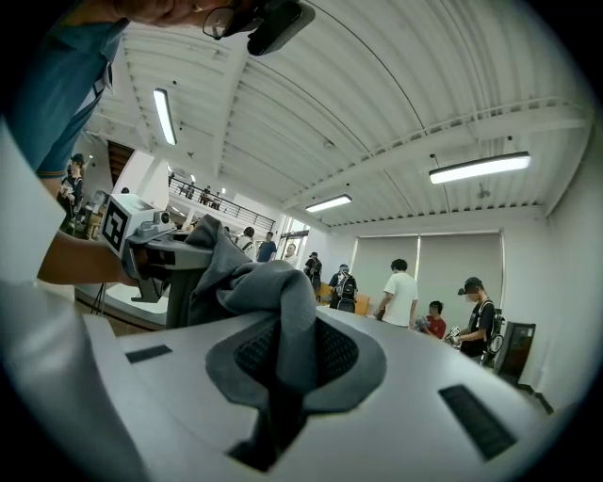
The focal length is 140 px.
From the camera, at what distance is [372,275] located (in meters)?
3.37

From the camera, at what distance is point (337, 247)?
4451 millimetres

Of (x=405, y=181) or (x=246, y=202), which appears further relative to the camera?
(x=246, y=202)

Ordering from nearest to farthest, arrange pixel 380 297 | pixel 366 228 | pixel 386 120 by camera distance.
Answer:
pixel 386 120, pixel 380 297, pixel 366 228

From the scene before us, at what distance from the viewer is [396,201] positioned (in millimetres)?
2436

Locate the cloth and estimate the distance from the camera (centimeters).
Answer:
(268, 302), 11.7 centimeters

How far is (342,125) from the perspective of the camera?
4.409 feet

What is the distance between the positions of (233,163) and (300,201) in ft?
5.48

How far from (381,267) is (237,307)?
3.77 meters

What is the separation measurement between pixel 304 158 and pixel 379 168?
43.85 inches

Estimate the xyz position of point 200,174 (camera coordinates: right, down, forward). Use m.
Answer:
(-2.300, -1.418, 2.660)

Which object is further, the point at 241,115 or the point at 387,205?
the point at 387,205

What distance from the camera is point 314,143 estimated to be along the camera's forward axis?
1.72 meters

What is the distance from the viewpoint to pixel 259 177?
9.612 feet

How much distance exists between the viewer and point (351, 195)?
2.72 metres

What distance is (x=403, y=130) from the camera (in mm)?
1125

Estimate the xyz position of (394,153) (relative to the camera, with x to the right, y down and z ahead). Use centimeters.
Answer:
(109.2, -99.8, 138.8)

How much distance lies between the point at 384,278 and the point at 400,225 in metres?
1.30
